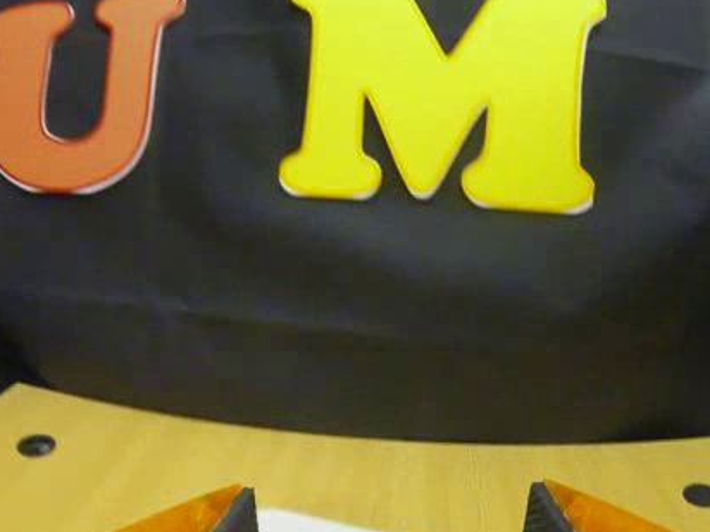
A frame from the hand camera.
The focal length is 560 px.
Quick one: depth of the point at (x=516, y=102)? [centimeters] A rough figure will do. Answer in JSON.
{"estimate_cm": 52}
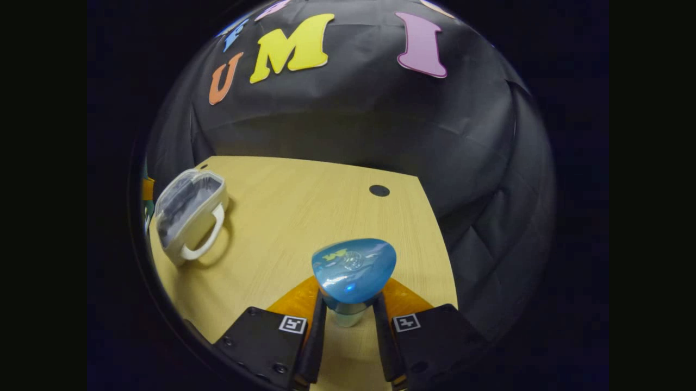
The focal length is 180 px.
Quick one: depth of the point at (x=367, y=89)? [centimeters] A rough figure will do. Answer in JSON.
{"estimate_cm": 43}
